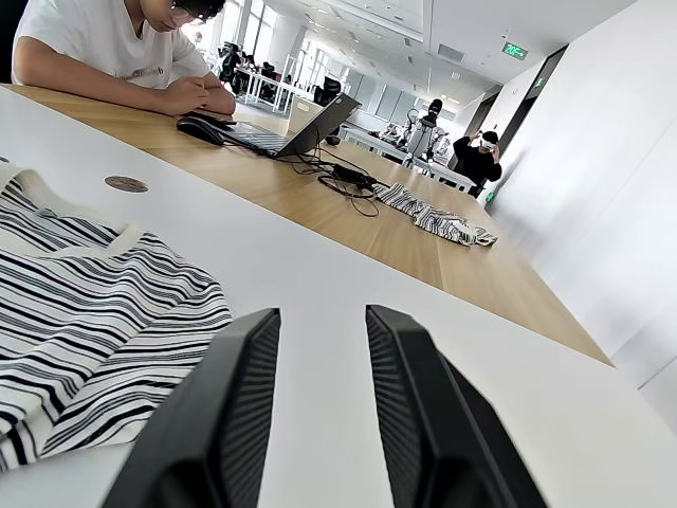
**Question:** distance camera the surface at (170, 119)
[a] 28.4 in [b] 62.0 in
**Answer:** [a] 28.4 in

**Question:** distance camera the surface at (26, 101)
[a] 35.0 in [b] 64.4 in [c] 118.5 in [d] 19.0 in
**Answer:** [d] 19.0 in

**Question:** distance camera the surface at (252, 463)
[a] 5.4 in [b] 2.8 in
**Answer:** [b] 2.8 in

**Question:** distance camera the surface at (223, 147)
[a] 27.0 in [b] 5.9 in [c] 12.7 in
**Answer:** [a] 27.0 in

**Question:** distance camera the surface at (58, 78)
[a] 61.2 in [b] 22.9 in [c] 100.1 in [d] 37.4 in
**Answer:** [b] 22.9 in

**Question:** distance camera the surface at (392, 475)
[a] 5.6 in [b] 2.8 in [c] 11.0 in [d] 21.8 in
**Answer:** [b] 2.8 in

